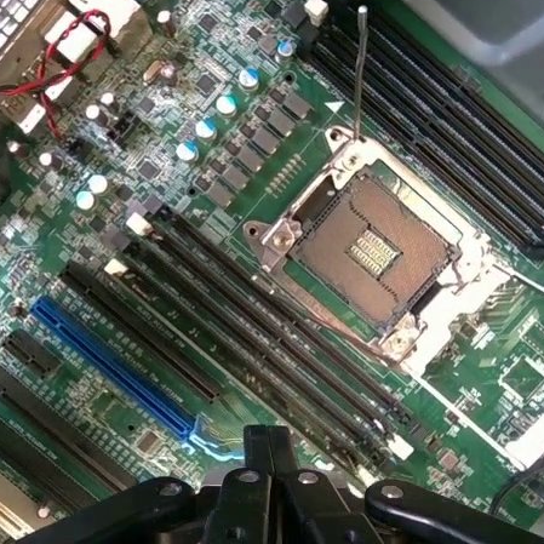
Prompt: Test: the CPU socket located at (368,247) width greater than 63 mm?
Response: yes

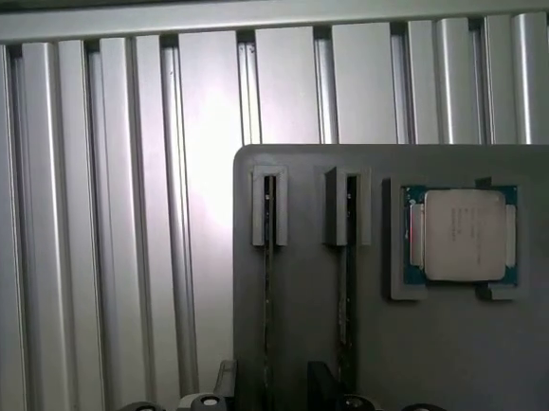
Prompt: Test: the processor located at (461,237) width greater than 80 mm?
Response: no

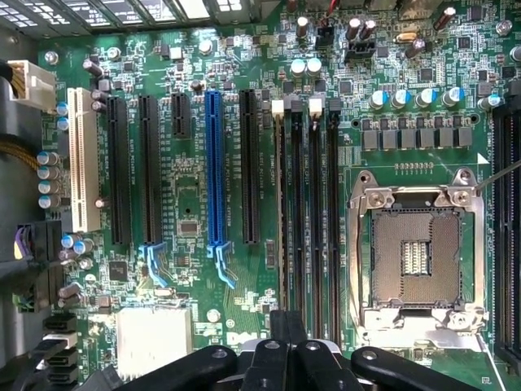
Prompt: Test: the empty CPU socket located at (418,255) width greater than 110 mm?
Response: no

